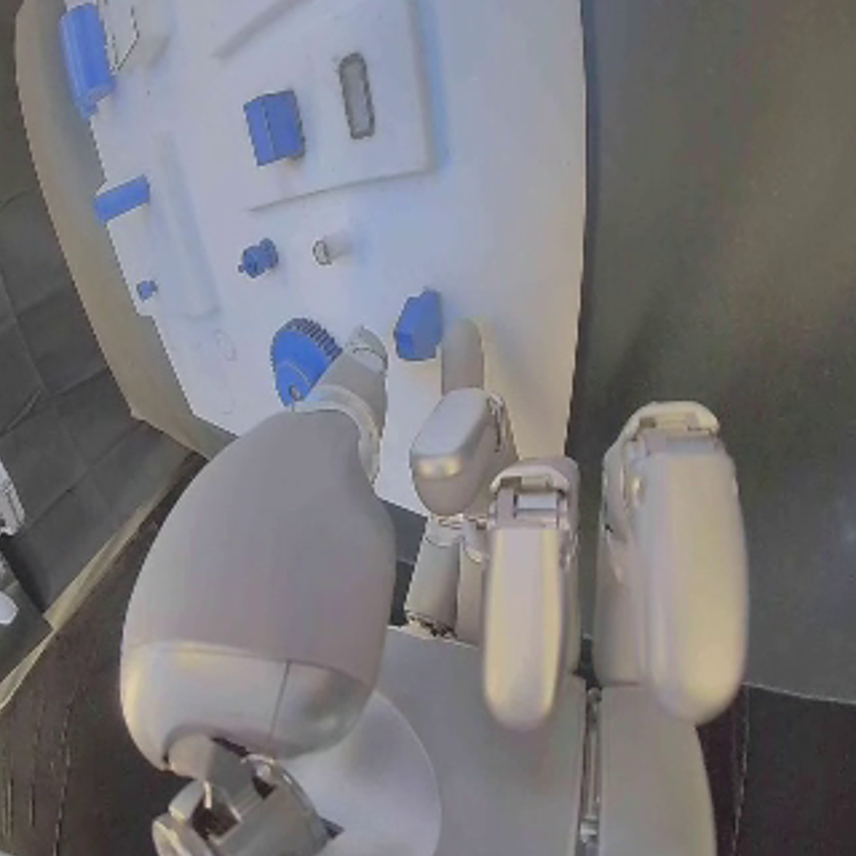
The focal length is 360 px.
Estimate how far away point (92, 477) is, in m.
0.988
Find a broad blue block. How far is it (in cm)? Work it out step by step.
Location: (274, 121)
Edge pixels: (267, 94), (282, 159)
Apparent size = √((282 − 267)² + (159 − 94)²) = 67 px
Actual size ≈ 2.2 cm
Depth = focal length × actual size ÷ apparent size = 360 × 2.2 ÷ 67 = 11.8 cm
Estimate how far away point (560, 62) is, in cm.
7.7
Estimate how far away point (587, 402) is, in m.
0.135
